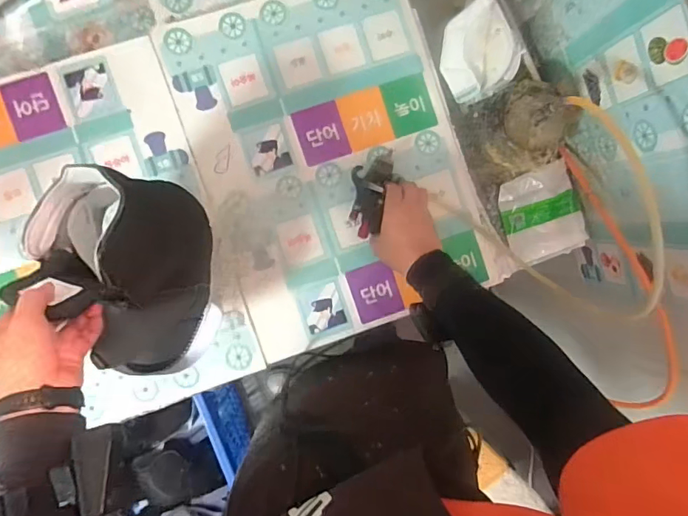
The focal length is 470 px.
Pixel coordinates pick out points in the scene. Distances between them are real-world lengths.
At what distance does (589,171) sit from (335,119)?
39.6 centimetres

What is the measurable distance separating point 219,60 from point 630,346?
78.7 cm

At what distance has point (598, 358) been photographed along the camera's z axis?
31.16 inches

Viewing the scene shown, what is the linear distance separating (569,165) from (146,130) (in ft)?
2.157

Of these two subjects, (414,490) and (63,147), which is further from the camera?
(63,147)

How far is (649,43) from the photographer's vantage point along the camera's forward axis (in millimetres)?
487

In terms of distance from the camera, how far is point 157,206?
53.5cm

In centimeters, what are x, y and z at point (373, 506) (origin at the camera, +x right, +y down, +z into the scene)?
(2.2, 18.3, 34.7)

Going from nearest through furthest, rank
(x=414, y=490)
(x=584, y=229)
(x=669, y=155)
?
(x=414, y=490) < (x=669, y=155) < (x=584, y=229)

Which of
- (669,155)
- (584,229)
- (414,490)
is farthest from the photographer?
(584,229)

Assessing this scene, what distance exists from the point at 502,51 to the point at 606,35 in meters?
0.172

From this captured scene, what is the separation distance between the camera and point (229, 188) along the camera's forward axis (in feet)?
2.448

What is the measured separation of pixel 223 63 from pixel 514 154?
0.459 metres

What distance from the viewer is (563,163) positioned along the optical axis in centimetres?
73.0

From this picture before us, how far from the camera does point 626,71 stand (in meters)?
0.533

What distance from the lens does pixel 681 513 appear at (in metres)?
0.256

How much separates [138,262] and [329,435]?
0.274 m

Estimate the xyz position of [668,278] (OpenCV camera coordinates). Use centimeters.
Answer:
(43.1, 2.7, 58.9)

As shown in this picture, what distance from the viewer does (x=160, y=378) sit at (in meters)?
0.759

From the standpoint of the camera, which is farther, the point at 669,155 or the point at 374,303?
the point at 374,303

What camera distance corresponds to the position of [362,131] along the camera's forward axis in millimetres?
740

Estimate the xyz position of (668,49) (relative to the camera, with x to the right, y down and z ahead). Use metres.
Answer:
(0.341, -0.219, 0.466)

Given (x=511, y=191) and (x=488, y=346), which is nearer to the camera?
(x=488, y=346)
